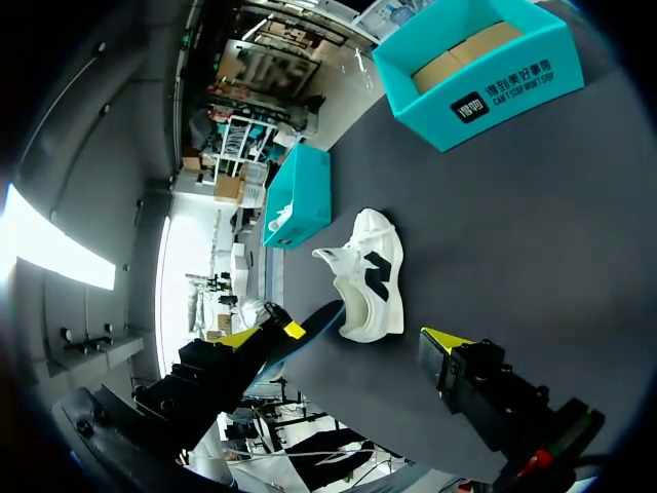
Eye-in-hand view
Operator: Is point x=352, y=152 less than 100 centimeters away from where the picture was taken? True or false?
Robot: True.
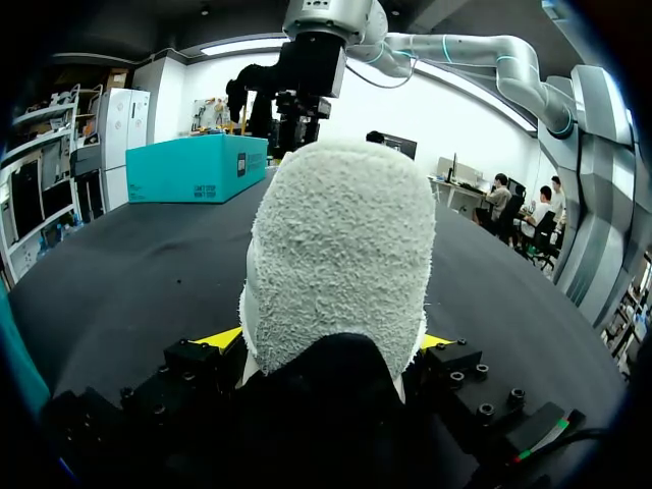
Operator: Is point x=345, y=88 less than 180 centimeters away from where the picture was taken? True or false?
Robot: False.
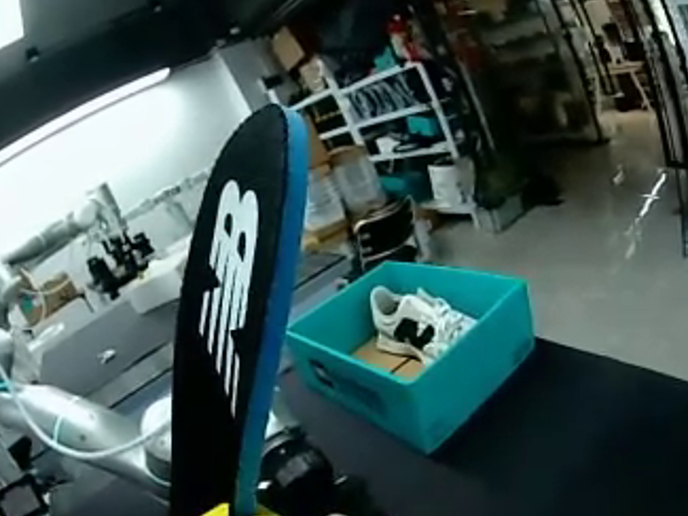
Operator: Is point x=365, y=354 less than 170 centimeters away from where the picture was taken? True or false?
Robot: True.
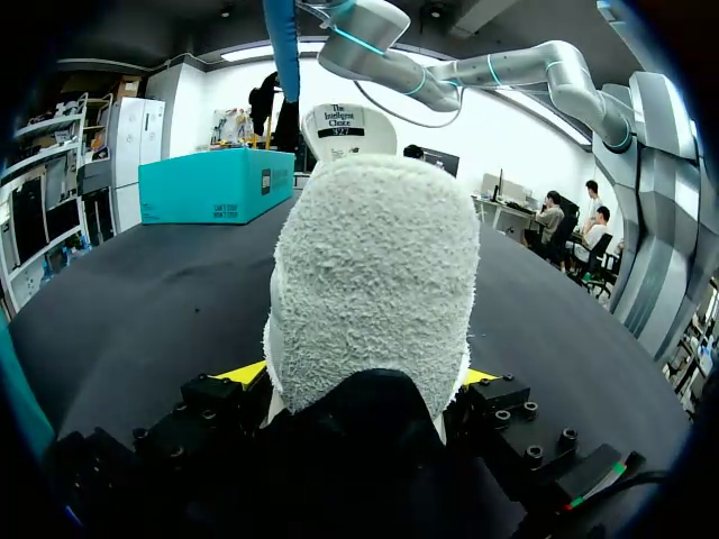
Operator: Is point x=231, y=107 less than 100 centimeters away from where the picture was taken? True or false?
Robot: False.
